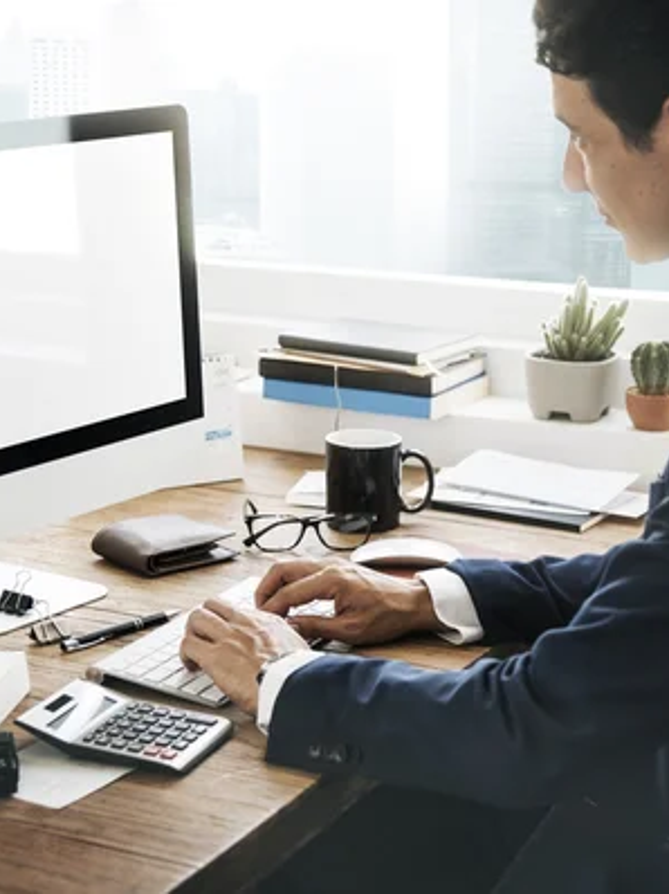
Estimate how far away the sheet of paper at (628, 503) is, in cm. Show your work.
Opposite edges: (605, 508), (648, 508)
True size across the line of sight ≈ 5.6 cm
Size in pixels = 648 - 605 = 43 px
Focal length ≈ 1760 px
Distance from the camera = focal length · true size / size in pixels = 1760 · 5.6 / 43 = 229.2 cm
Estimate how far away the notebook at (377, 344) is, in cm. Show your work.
Opposite edges: (284, 329), (466, 354)
True size across the line of sight ≈ 26.5 cm
Size in pixels = √((466 - 284)² + (354 - 329)²) = 184 px
Distance from the camera = focal length · true size / size in pixels = 1760 · 26.5 / 184 = 253.5 cm
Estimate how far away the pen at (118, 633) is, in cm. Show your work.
Opposite edges: (59, 646), (179, 613)
True size across the line of sight ≈ 12.7 cm
Size in pixels = √((179 - 59)² + (646 - 613)²) = 124 px
Distance from the camera = focal length · true size / size in pixels = 1760 · 12.7 / 124 = 180.3 cm
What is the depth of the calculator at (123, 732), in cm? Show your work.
Opposite edges: (33, 706), (212, 754)
True size across the line of sight ≈ 16.2 cm
Size in pixels = √((212 - 33)² + (754 - 706)²) = 185 px
Distance from the camera = focal length · true size / size in pixels = 1760 · 16.2 / 185 = 154.1 cm
